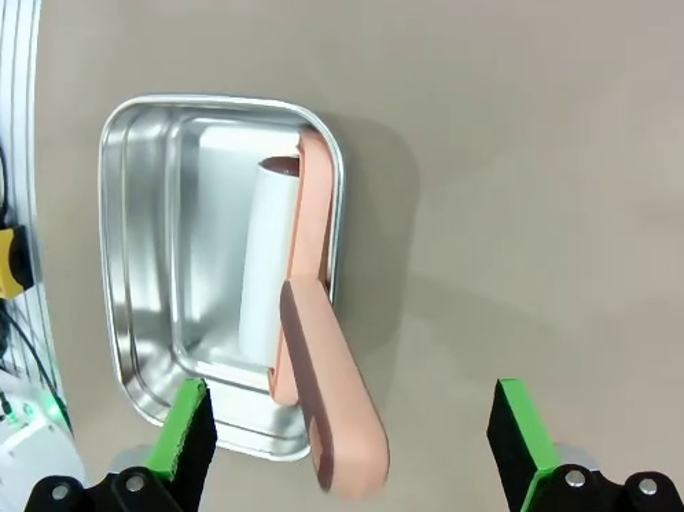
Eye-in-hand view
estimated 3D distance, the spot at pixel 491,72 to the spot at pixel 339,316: 15.8 centimeters
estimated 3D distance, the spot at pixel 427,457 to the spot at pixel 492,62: 24.0 centimeters
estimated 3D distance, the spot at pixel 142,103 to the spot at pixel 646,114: 25.0 centimeters
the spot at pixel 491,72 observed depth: 22.9 centimeters
